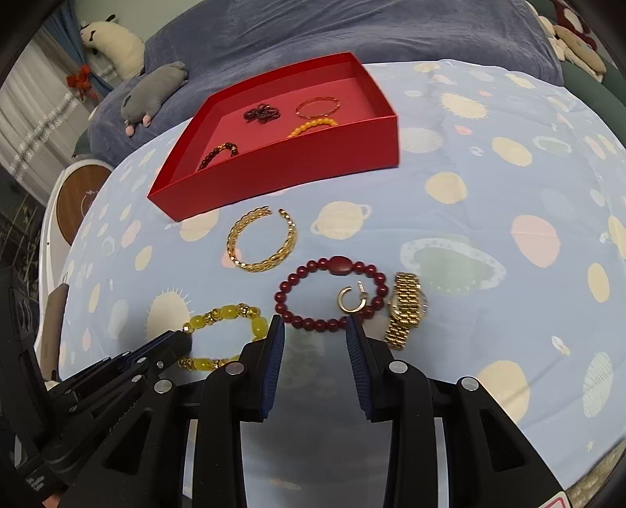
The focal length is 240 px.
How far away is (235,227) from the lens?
0.200 metres

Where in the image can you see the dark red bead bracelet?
[329, 291]

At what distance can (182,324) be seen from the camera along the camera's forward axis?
0.576ft

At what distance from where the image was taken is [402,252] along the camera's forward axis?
151 millimetres

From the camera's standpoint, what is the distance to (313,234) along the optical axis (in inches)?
6.96

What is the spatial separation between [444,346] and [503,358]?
0.041 meters

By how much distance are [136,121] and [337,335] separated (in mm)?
1295

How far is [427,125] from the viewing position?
202 mm

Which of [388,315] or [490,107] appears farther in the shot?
[490,107]

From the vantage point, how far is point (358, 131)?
154 millimetres

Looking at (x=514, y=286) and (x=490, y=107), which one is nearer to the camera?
(x=514, y=286)

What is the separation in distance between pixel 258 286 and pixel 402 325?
0.101 m

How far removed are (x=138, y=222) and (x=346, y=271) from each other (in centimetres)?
30.2

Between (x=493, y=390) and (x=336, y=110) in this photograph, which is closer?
(x=493, y=390)

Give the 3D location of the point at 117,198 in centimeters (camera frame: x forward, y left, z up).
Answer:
(36.4, 40.4, 13.3)

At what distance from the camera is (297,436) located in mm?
117

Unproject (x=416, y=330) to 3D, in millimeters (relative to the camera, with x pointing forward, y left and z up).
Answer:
(127, -59, -39)

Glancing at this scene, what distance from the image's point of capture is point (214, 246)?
20.2 cm
